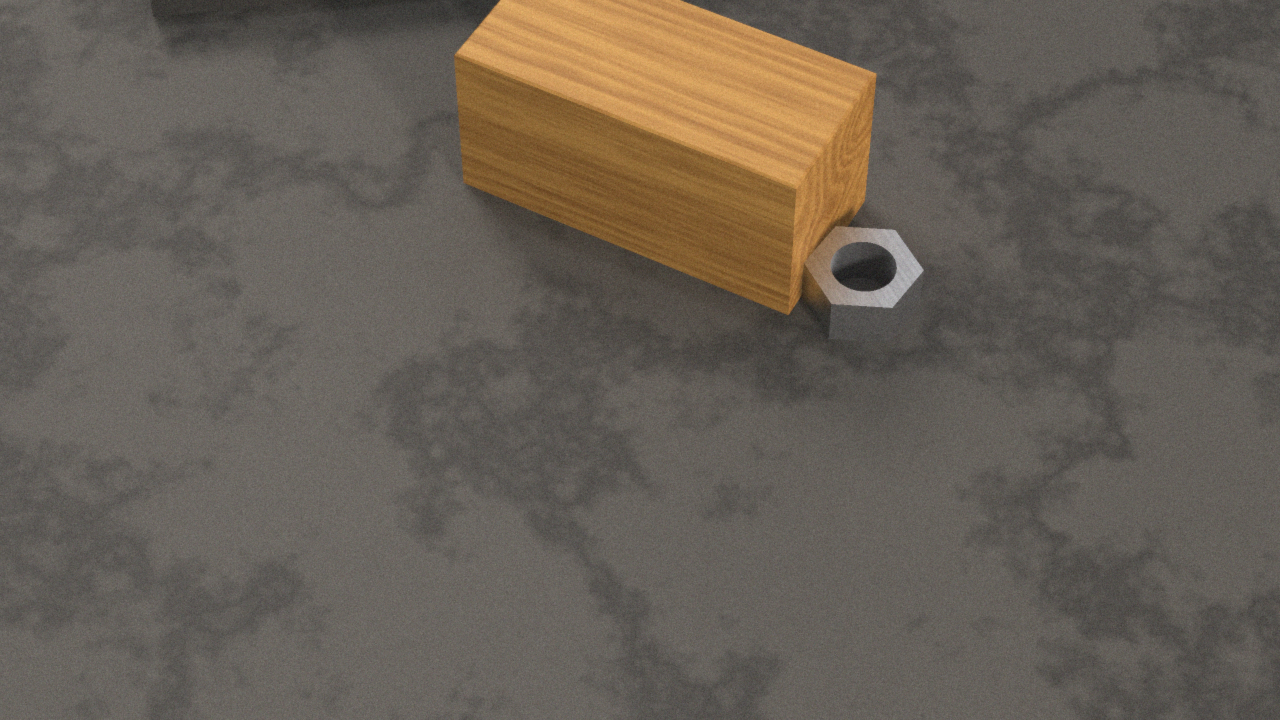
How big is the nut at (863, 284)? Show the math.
Actual size ≈ 2.9 cm
Edge pixels: (802, 280), (921, 288)
Apparent size = √((921 − 802)² + (288 − 280)²) = 119 px
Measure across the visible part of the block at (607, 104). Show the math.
Actual size ≈ 10.9 cm
Edge pixels: (461, 46), (860, 205)
Apparent size = √((860 − 461)² + (205 − 46)²) = 430 px
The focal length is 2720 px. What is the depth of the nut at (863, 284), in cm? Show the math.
Distance = focal length × actual size ÷ apparent size = 2720 × 2.9 ÷ 119 = 66.3 cm
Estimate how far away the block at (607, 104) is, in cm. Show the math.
Distance = focal length × actual size ÷ apparent size = 2720 × 10.9 ÷ 430 = 68.9 cm
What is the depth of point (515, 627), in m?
0.619
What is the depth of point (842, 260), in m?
0.678
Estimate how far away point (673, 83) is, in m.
0.663
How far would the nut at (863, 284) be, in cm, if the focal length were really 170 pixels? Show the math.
Distance = focal length × actual size ÷ apparent size = 170 × 2.9 ÷ 119 = 4.1 cm
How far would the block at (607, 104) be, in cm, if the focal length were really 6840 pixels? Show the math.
Distance = focal length × actual size ÷ apparent size = 6840 × 10.9 ÷ 430 = 173.4 cm
